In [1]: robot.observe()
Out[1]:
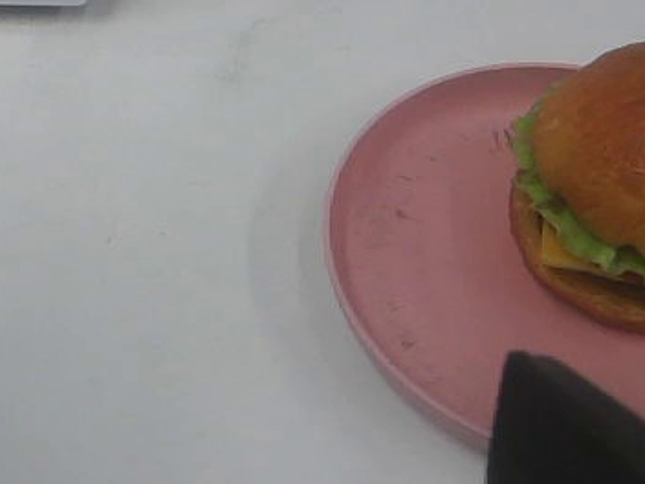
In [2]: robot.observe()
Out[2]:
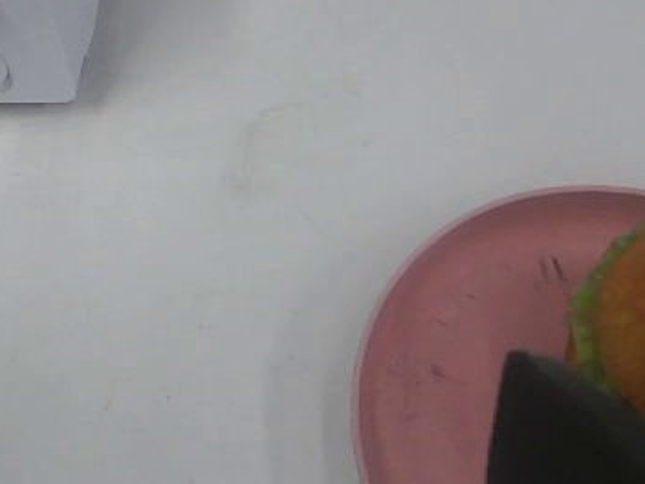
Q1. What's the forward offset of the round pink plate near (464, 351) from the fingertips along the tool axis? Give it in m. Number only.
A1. 0.231

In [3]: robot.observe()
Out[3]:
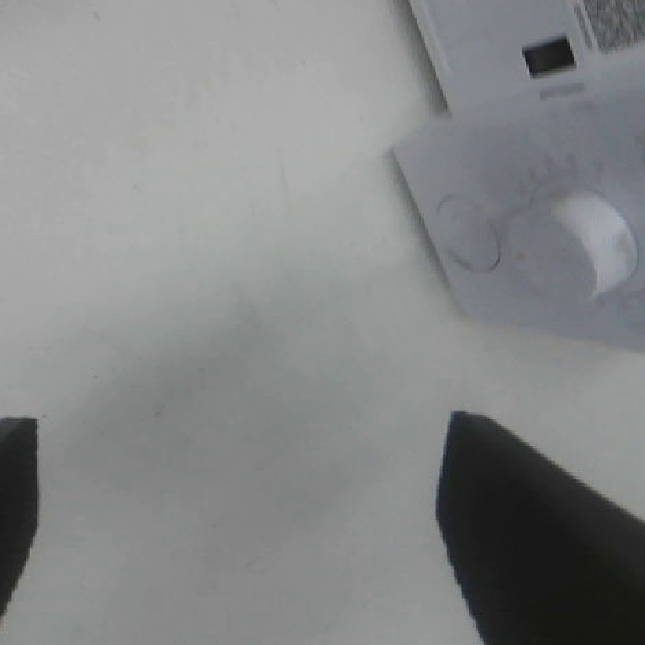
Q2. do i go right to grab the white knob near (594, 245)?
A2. Yes

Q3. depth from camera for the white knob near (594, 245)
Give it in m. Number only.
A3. 0.215

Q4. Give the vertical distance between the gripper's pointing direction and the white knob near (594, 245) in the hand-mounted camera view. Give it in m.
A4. up: 0.007

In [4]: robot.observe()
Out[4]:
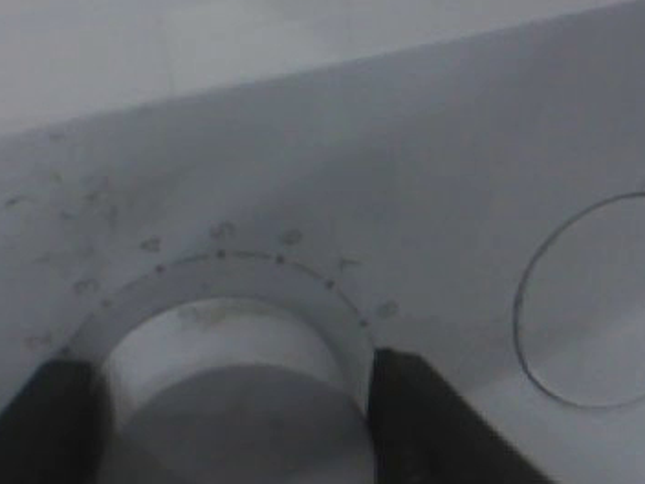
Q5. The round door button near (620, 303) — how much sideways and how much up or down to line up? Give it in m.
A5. right: 0.061, then up: 0.004

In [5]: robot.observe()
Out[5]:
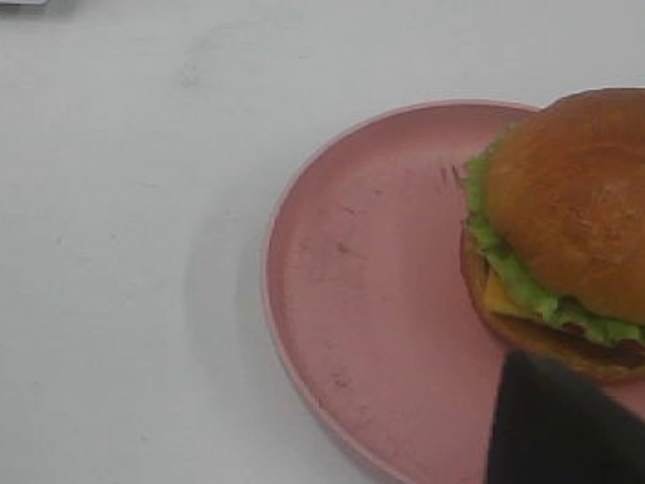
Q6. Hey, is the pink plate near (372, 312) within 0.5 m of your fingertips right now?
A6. Yes

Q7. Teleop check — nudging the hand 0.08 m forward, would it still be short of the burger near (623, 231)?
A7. Yes

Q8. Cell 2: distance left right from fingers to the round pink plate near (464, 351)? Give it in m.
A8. right: 0.105

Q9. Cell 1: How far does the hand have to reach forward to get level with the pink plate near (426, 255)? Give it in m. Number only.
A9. 0.276

